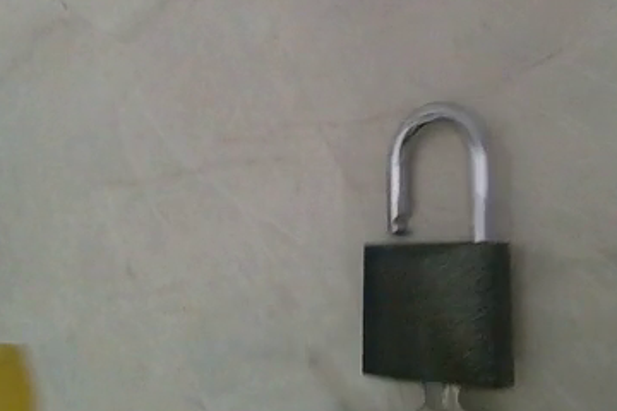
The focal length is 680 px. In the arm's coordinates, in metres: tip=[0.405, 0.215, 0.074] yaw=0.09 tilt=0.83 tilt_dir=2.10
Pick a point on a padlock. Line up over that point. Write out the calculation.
Padlock: pixel (437, 310)
Spot straight below the gripper: (446, 355)
Gap right in the picture ≈ -0.001 m
Gap up in the picture ≈ 0.009 m
Picture right, in the arm's axes = (cos(yaw), sin(yaw)) = (cos(0.09), sin(0.09)) = (0.996, 0.090)
Picture up, in the arm's axes = (-sin(yaw), cos(yaw)) = (-0.090, 0.996)
Move = gap right × picture right + gap up × picture up = -0.001 × (0.996, 0.090) + 0.009 × (-0.090, 0.996) = (-0.002, 0.009) m
Goal = tip + move = (0.405, 0.215) + (-0.002, 0.009) = (0.403, 0.224) m
Length of the move = √((-0.002)² + 0.009²) = 0.009 m
Lined up before moving (within 0.02 m)? 0.009 < 0.02, so yes
